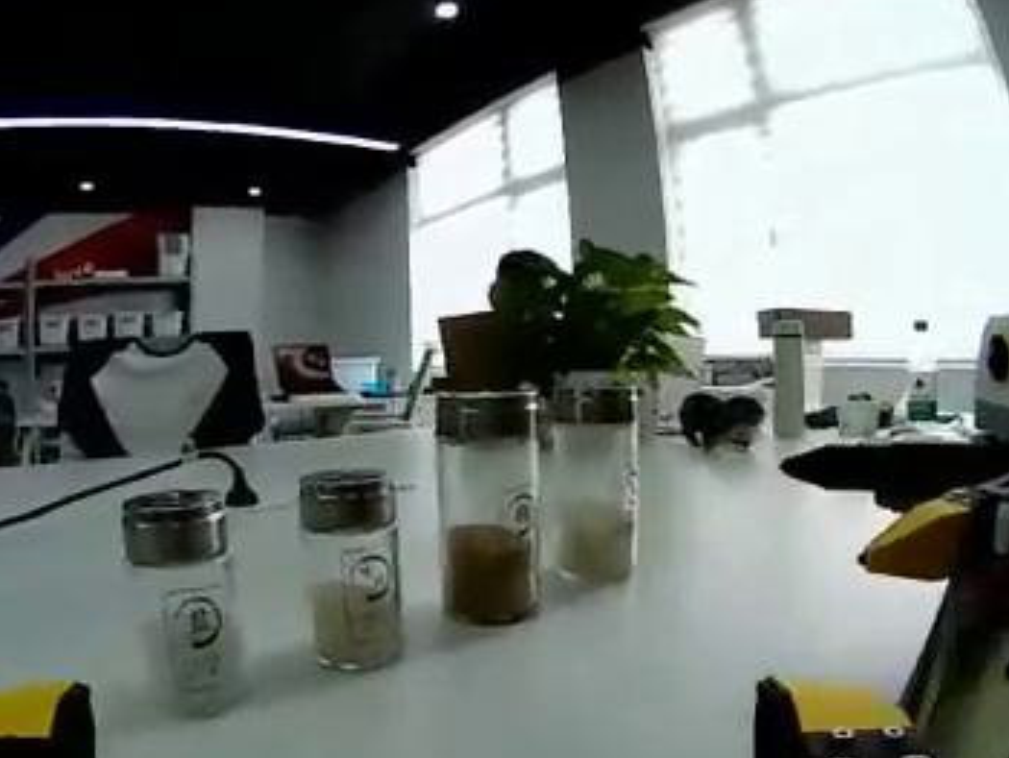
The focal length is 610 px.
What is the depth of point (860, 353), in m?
1.906
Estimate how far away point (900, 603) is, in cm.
25.9
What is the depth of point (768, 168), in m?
2.121
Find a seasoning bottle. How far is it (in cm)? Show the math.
Location: (347, 505)
Opposite edges: (309, 572), (396, 567)
Size in the image = √((396 - 309)² + (572 - 567)²) = 87 px
Physical size ≈ 3.9 cm
Distance from the camera = focal length × physical size / size in the image = 610 × 3.9 / 87 = 27.3 cm
